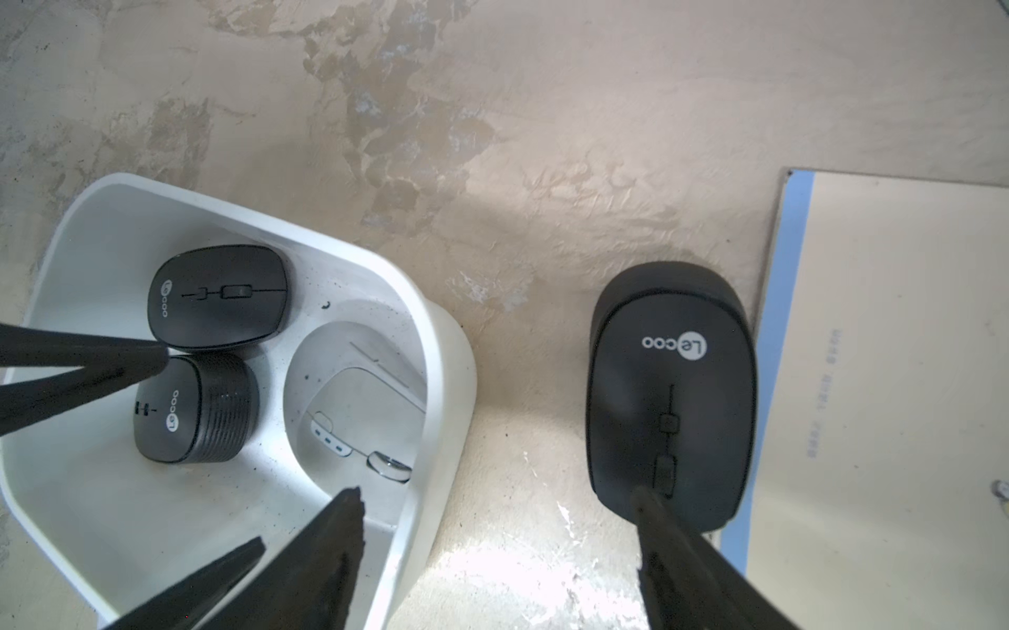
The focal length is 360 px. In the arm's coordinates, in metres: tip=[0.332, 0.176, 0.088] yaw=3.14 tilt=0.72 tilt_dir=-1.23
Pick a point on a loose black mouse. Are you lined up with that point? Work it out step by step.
Loose black mouse: pixel (671, 398)
Going straight down, the gripper lands at: (546, 462)
Offset right in the image ≈ 0.051 m
Offset up in the image ≈ 0.028 m
Image right, in the arm's axes = (cos(yaw), sin(yaw)) = (cos(3.14), sin(3.14)) = (-1.000, 0.002)
Image up, in the arm's axes = (-sin(yaw), cos(yaw)) = (-0.002, -1.000)
Move = offset right · image right + offset up · image up = 0.051 · (-1.000, 0.002) + 0.028 · (-0.002, -1.000) = (-0.051, -0.028) m
New position = tip + move = (0.332, 0.176) + (-0.051, -0.028) = (0.281, 0.148) m
Distance to move = √((-0.051)² + (-0.028)²) = 0.058 m
Lined up (within 0.02 m)? 0.058 ≥ 0.02, so no
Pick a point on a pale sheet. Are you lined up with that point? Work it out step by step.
Pale sheet: pixel (900, 382)
Going straight down, the gripper lands at: (546, 462)
Offset right in the image ≈ 0.131 m
Offset up in the image ≈ 0.033 m
Image right, in the arm's axes = (cos(yaw), sin(yaw)) = (cos(3.14), sin(3.14)) = (-1.000, 0.002)
Image up, in the arm's axes = (-sin(yaw), cos(yaw)) = (-0.002, -1.000)
Move = offset right · image right + offset up · image up = 0.131 · (-1.000, 0.002) + 0.033 · (-0.002, -1.000) = (-0.131, -0.033) m
New position = tip + move = (0.332, 0.176) + (-0.131, -0.033) = (0.201, 0.143) m
Distance to move = √((-0.131)² + (-0.033)²) = 0.135 m
Lined up (within 0.02 m)? 0.135 ≥ 0.02, so no
